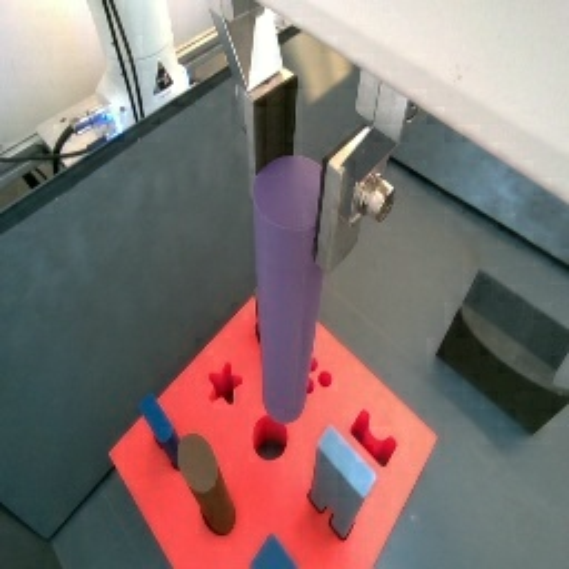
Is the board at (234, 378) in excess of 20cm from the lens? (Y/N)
Y
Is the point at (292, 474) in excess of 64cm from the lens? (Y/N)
N
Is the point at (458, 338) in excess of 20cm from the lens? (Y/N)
Y
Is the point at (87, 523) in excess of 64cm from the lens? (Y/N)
N
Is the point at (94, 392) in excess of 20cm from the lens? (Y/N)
Y
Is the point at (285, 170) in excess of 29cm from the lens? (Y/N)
N
